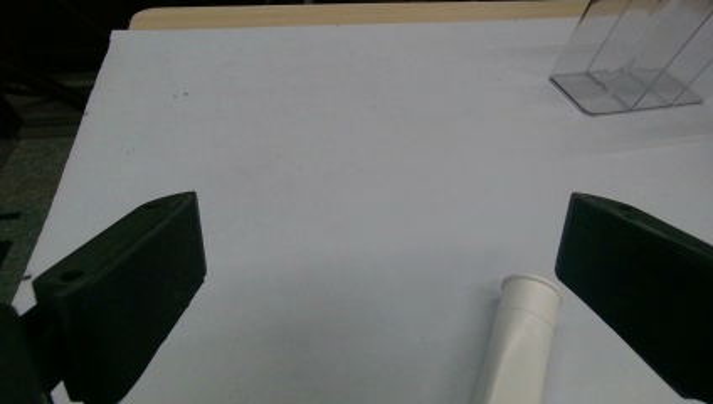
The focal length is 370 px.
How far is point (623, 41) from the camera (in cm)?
27.3
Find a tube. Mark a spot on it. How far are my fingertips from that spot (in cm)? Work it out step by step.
Where the fingertips would meet: at (389, 208), depth ≈ 11.2 cm
Tube: at (522, 342), depth ≈ 14.9 cm
Forward = object depth - fingertip depth = 14.9 - 11.2 = 3.7 cm
Right of the fingertips ≈ 5.8 cm
Down from the fingertips ≈ 5.6 cm
Straight-line distance = √(forward² + right² + down²) = √(3.7² + 5.8² + 5.6²) = 8.9 cm
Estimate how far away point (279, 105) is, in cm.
27.1
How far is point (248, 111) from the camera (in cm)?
26.3
